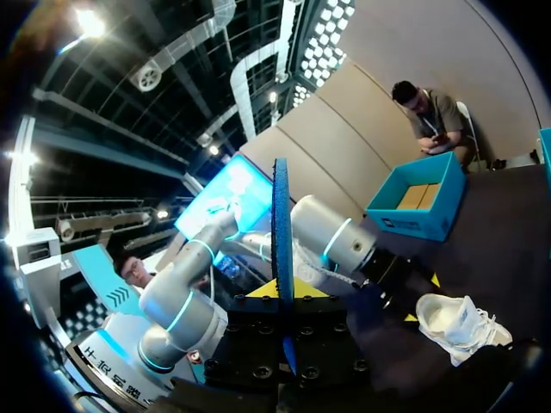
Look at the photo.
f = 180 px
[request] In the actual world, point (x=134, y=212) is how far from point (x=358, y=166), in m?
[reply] 6.64 m
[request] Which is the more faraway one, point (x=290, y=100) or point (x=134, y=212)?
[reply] Point (x=290, y=100)
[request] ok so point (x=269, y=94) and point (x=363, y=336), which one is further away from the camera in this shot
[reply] Point (x=269, y=94)
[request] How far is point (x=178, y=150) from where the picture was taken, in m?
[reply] 5.28 m
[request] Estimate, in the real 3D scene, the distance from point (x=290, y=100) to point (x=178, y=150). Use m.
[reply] 4.52 m
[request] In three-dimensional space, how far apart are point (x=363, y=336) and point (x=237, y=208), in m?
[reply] 1.63 m
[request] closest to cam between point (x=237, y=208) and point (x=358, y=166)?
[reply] Point (x=237, y=208)
